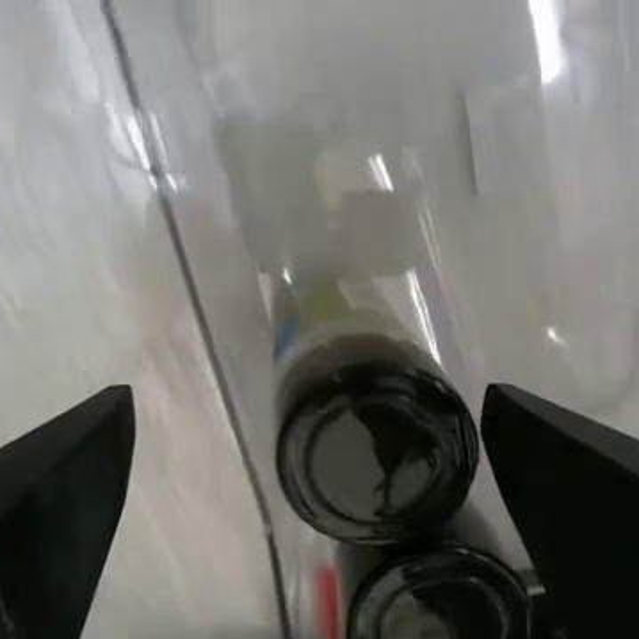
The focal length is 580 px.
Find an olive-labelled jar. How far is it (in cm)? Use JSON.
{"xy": [380, 445], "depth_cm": 12.3}
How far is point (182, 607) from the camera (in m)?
0.268
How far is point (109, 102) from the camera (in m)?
0.208
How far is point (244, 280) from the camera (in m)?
0.226
